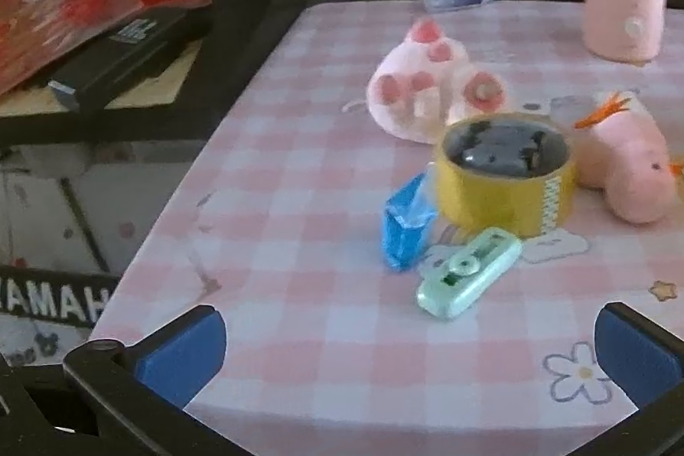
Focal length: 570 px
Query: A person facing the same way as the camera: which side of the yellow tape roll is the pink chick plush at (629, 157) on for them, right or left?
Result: Right
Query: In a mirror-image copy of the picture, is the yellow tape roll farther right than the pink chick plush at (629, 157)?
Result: Yes
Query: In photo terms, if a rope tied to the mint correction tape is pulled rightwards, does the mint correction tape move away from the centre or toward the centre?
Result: Away from the centre
